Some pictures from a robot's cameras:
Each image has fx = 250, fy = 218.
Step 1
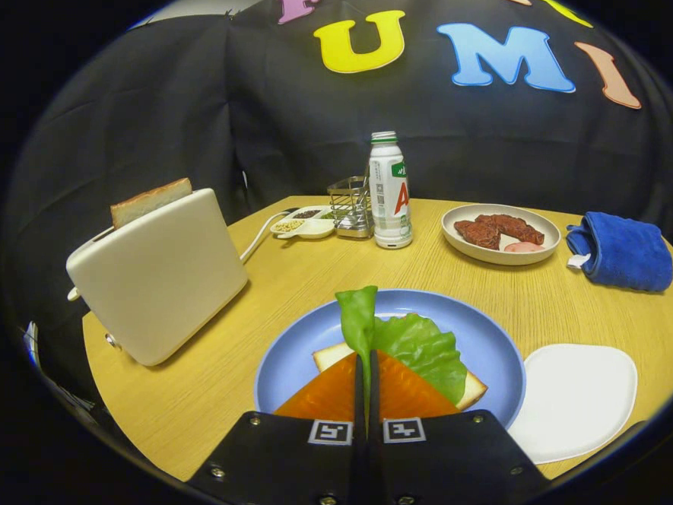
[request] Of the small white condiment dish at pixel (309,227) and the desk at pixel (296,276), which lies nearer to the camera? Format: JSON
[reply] {"answer": "desk"}
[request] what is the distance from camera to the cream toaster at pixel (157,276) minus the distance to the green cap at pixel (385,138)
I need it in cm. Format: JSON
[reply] {"answer_cm": -10.1}
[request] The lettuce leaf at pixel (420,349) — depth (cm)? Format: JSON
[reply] {"answer_cm": 14.9}
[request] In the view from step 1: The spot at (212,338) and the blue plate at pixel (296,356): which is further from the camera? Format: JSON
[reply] {"answer": "spot at (212,338)"}
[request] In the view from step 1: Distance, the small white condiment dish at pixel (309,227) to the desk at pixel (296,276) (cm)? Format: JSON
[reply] {"answer_cm": 16.7}
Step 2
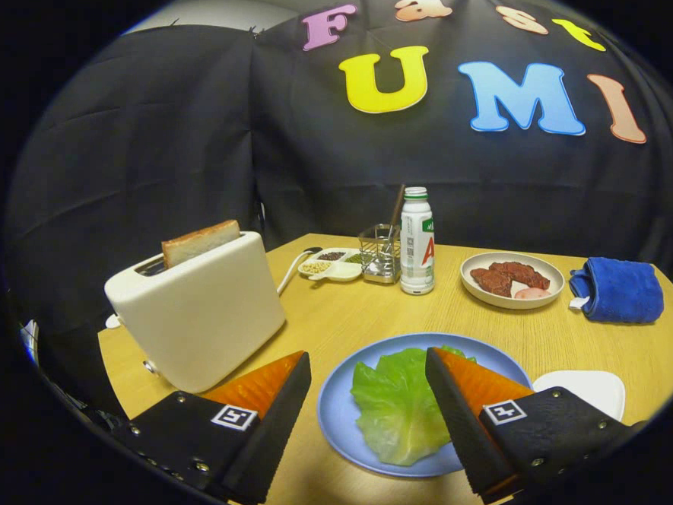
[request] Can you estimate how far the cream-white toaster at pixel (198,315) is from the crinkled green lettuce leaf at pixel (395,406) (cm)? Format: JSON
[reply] {"answer_cm": 22.6}
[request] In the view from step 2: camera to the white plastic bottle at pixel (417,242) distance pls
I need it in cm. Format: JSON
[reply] {"answer_cm": 38.9}
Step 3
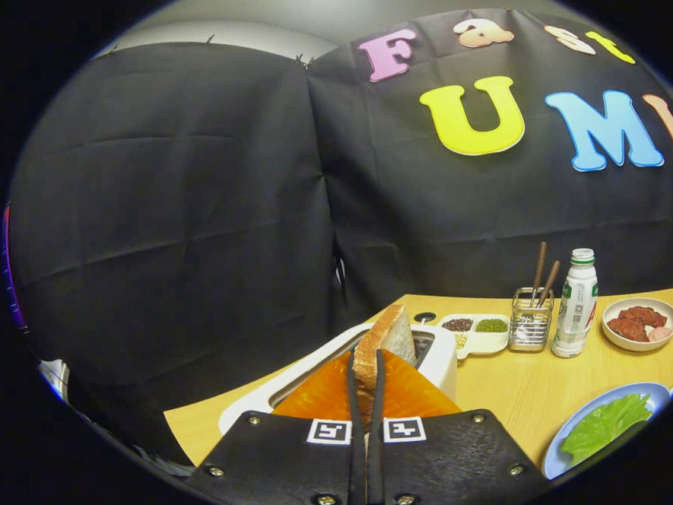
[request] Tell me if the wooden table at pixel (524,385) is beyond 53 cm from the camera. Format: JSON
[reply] {"answer": false}
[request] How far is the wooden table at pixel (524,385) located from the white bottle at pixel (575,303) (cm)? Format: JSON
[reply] {"answer_cm": 16.1}
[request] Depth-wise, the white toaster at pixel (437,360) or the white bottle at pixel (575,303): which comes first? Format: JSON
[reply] {"answer": "white toaster"}
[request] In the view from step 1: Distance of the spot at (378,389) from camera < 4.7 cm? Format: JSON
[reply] {"answer": false}
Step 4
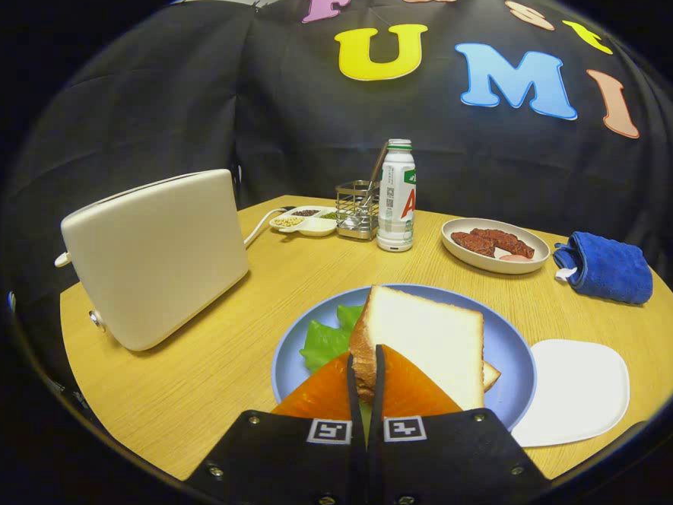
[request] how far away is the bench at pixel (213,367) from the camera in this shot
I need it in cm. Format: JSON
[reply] {"answer_cm": 19.3}
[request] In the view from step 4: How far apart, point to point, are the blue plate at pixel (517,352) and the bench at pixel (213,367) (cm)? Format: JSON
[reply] {"answer_cm": 27.7}
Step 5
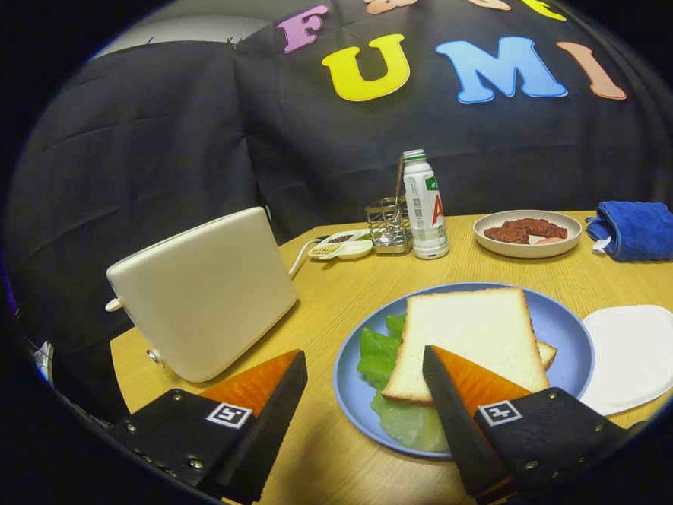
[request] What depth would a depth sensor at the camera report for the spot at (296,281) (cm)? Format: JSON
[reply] {"answer_cm": 44.7}
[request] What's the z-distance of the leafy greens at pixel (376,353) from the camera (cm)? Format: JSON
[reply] {"answer_cm": 19.1}
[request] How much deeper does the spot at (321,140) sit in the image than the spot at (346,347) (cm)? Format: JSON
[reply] {"answer_cm": 62.7}
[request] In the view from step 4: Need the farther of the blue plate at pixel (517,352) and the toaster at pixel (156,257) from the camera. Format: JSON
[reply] {"answer": "toaster"}
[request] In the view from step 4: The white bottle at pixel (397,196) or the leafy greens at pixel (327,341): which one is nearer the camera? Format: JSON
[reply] {"answer": "leafy greens"}
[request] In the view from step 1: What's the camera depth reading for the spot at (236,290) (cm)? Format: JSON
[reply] {"answer_cm": 32.8}
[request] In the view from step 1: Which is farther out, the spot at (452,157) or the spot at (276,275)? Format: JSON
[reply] {"answer": "spot at (452,157)"}
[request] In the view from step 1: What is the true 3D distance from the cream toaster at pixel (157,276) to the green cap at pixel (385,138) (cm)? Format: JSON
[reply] {"answer_cm": 35.5}
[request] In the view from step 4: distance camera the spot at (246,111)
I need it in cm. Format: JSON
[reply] {"answer_cm": 84.3}
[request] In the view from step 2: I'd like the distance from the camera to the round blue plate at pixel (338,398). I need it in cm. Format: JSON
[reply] {"answer_cm": 21.3}
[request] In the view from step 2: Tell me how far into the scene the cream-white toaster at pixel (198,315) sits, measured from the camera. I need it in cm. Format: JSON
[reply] {"answer_cm": 23.4}
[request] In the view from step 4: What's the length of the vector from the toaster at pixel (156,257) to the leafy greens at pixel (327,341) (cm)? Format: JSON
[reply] {"answer_cm": 18.6}
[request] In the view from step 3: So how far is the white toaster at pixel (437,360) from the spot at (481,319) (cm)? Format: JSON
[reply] {"answer_cm": 38.2}
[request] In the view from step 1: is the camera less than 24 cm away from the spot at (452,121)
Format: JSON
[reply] {"answer": false}
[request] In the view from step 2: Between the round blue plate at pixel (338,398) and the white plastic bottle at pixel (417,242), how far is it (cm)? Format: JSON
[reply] {"answer_cm": 28.9}
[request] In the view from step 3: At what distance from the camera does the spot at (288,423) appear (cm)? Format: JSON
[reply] {"answer_cm": 6.5}
